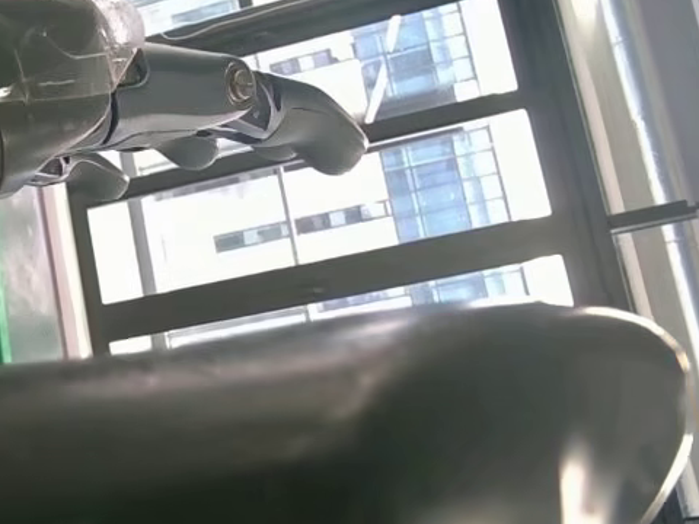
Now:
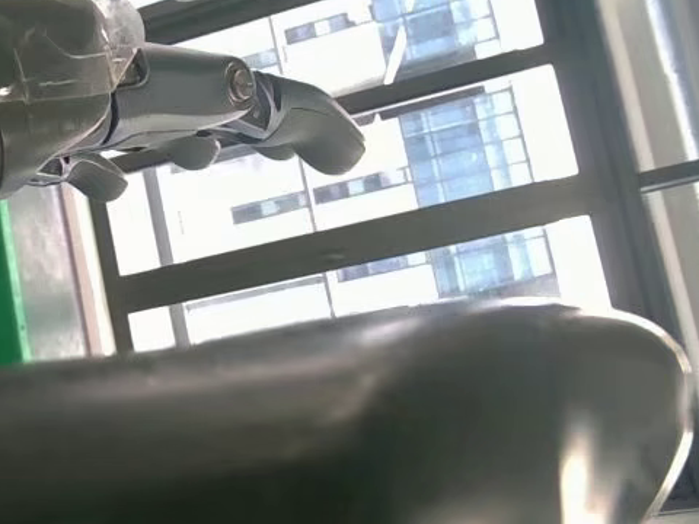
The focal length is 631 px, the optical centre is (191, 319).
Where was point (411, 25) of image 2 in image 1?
[392, 63]
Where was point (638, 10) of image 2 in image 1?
[607, 60]
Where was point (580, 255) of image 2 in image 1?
[554, 293]
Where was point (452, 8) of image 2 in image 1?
[431, 48]
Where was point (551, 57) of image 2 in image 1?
[525, 102]
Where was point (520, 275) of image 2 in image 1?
hidden
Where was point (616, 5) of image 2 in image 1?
[586, 53]
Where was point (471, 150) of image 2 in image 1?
[449, 185]
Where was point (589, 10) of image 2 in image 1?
[561, 59]
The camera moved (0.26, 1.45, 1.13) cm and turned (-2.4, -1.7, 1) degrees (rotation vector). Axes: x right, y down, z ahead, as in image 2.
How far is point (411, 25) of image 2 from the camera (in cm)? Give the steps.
Same point in image 1: (392, 63)
Lens distortion: small
With the camera's turn undone = (392, 63) rotated by (2.4, 1.7, -1) degrees = (412, 25)
Parallax in x = 412 - 411 = 1 px, too small to triangulate
Depth by eye ≈ 232.6 cm
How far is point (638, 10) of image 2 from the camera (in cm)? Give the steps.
Same point in image 1: (607, 60)
Lens distortion: too large to triangulate
Depth by eye ≈ 209.4 cm
